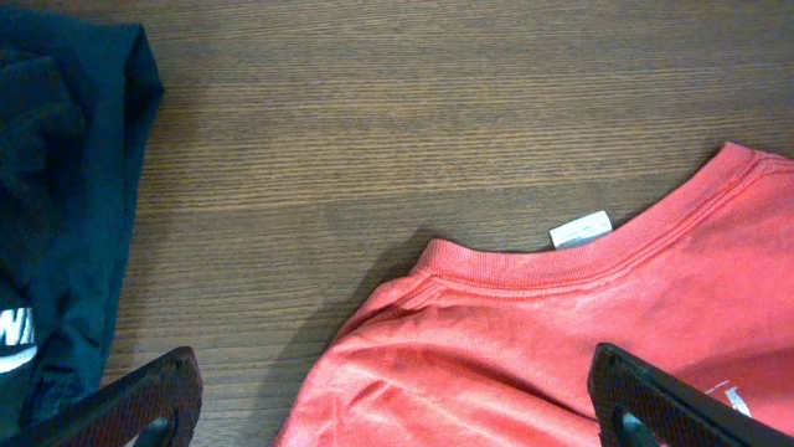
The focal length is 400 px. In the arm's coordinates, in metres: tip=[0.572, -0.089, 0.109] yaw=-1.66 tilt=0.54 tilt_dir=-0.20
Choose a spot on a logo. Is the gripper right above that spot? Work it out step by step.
Logo: pixel (20, 340)
Spot straight below the gripper: (380, 307)
Error right in the image ≈ -0.146 m
Error up in the image ≈ -0.010 m
Image right, in the arm's axes = (cos(yaw), sin(yaw)) = (cos(-1.66), sin(-1.66)) = (-0.089, -0.996)
Image up, in the arm's axes = (-sin(yaw), cos(yaw)) = (0.996, -0.089)
Move = error right * image right + error up * image up = -0.146 * (-0.089, -0.996) + (-0.010) * (0.996, -0.089) = (0.003, 0.146) m
New position = tip + move = (0.572, -0.089) + (0.003, 0.146) = (0.575, 0.057) m
Distance to move = sqrt(0.003^2 + 0.146^2) = 0.146 m
Lined up (within 0.02 m)? 0.146 >= 0.02, so no
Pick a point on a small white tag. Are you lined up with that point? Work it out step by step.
Small white tag: pixel (583, 230)
Spot straight below the gripper: (380, 307)
Error right in the image ≈ 0.109 m
Error up in the image ≈ 0.040 m
Image right, in the arm's axes = (cos(yaw), sin(yaw)) = (cos(-1.66), sin(-1.66)) = (-0.089, -0.996)
Image up, in the arm's axes = (-sin(yaw), cos(yaw)) = (0.996, -0.089)
Move = error right * image right + error up * image up = 0.109 * (-0.089, -0.996) + 0.040 * (0.996, -0.089) = (0.030, -0.112) m
New position = tip + move = (0.572, -0.089) + (0.030, -0.112) = (0.602, -0.201) m
Distance to move = sqrt(0.030^2 + (-0.112)^2) = 0.116 m
Lined up (within 0.02 m)? 0.116 >= 0.02, so no
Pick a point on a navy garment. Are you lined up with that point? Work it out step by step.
Navy garment: pixel (81, 87)
Spot straight below the gripper: (380, 307)
Error right in the image ≈ -0.123 m
Error up in the image ≈ 0.091 m
Image right, in the arm's axes = (cos(yaw), sin(yaw)) = (cos(-1.66), sin(-1.66)) = (-0.089, -0.996)
Image up, in the arm's axes = (-sin(yaw), cos(yaw)) = (0.996, -0.089)
Move = error right * image right + error up * image up = -0.123 * (-0.089, -0.996) + 0.091 * (0.996, -0.089) = (0.102, 0.114) m
New position = tip + move = (0.572, -0.089) + (0.102, 0.114) = (0.674, 0.025) m
Distance to move = sqrt(0.102^2 + 0.114^2) = 0.153 m
Lined up (within 0.02 m)? 0.153 >= 0.02, so no
